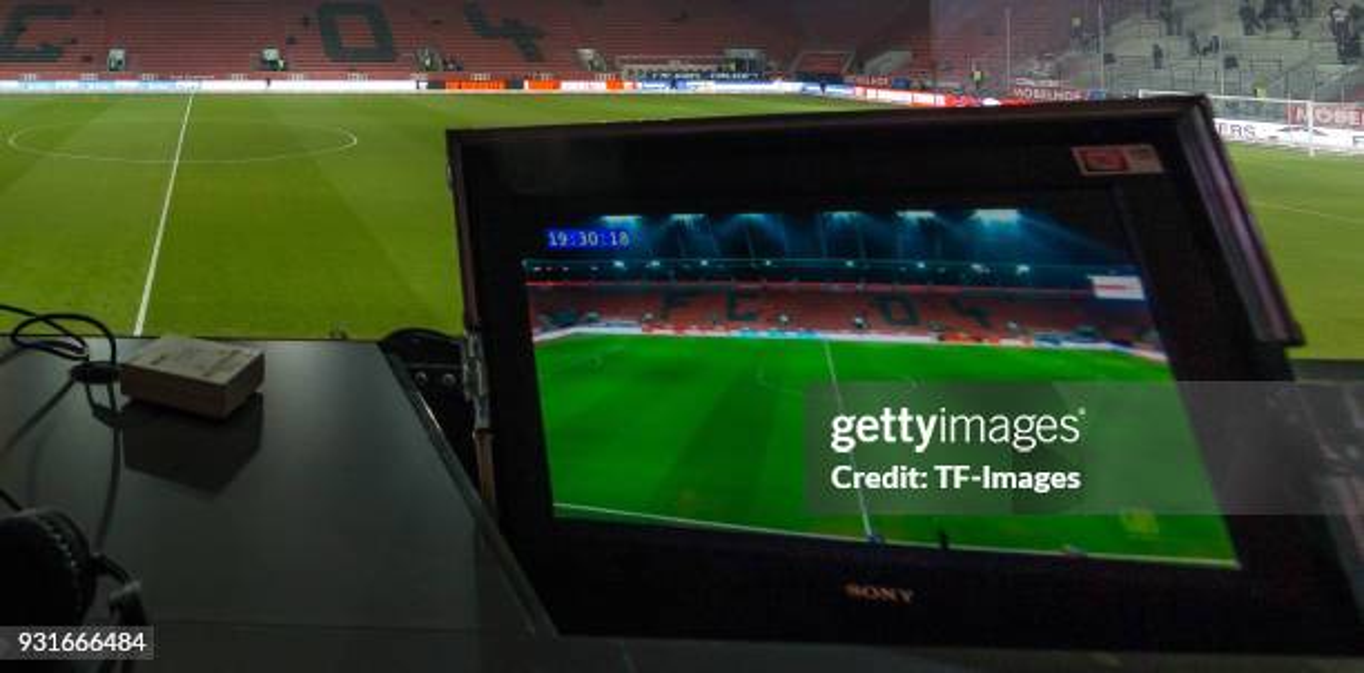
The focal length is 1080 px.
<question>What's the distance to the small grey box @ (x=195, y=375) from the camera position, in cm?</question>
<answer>Depth: 89.0 cm.</answer>
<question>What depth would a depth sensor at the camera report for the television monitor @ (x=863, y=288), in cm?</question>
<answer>Approximately 57.6 cm.</answer>
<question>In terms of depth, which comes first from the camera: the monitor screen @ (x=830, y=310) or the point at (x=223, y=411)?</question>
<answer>The monitor screen @ (x=830, y=310) is the nearer one.</answer>
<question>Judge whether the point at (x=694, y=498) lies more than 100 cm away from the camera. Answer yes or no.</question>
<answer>no</answer>
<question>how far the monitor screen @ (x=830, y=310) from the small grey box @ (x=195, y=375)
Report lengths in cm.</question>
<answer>Just about 57.2 cm.</answer>
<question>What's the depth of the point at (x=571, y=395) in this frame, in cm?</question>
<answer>Roughly 62.7 cm.</answer>
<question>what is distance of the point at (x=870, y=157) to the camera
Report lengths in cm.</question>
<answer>It's 55.3 cm away.</answer>
